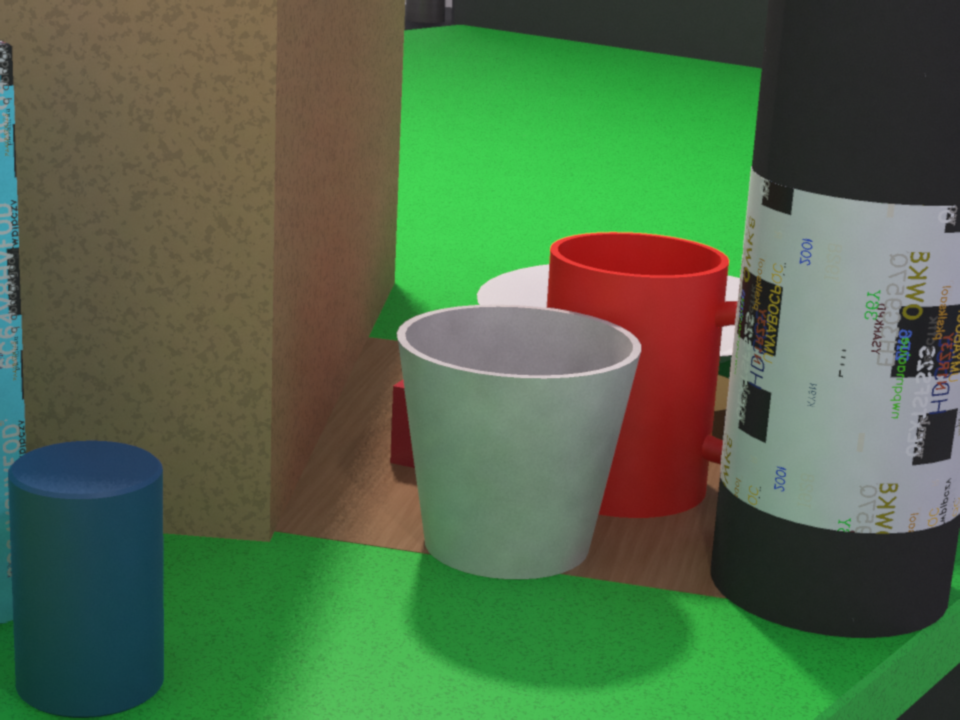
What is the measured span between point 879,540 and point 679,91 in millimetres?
1246

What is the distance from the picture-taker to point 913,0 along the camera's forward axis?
1.725 feet

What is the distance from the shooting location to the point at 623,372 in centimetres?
60.6

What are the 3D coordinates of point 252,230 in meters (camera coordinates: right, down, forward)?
(-0.082, -0.047, 0.609)

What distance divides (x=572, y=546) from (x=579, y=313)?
0.095 metres

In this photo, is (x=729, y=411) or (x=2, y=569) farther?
(x=729, y=411)

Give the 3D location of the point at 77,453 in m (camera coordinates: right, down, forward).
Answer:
(-0.124, 0.029, 0.523)

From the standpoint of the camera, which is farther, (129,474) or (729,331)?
(729,331)

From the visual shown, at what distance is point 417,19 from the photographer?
2.548m

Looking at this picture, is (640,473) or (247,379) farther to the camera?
(640,473)

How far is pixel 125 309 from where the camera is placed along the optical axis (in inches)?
24.47

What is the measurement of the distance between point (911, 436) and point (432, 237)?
0.583m

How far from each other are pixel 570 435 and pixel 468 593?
2.71 inches

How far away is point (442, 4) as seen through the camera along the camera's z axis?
2.553m

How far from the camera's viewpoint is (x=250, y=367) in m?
0.625

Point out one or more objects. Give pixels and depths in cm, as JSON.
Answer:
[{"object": "cylinder", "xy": [87, 577], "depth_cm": 50.1}]

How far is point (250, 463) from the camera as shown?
0.636 metres

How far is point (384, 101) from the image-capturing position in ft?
2.938
